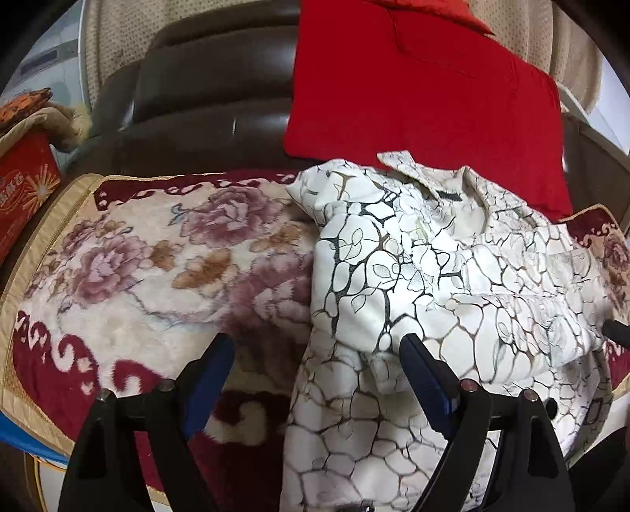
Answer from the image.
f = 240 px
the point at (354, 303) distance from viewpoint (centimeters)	14.7
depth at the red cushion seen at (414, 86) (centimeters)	37.8
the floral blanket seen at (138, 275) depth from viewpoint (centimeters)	21.7
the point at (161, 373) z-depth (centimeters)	15.0
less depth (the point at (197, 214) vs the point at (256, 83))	point at (197, 214)
